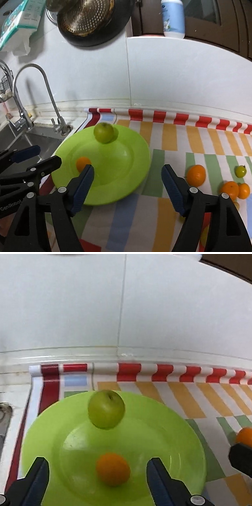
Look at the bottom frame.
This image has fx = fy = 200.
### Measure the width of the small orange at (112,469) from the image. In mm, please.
33 millimeters

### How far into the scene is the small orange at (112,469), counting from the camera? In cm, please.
18.4 centimeters

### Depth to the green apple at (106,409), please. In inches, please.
10.0 inches

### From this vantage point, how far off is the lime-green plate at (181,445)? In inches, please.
9.5 inches

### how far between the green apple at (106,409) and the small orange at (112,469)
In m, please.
0.091 meters

